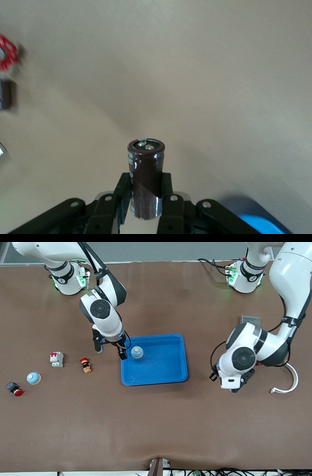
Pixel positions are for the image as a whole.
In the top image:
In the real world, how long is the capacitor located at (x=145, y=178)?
65 millimetres.
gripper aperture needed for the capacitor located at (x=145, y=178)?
24 millimetres.
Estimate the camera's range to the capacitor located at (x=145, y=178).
142 millimetres.
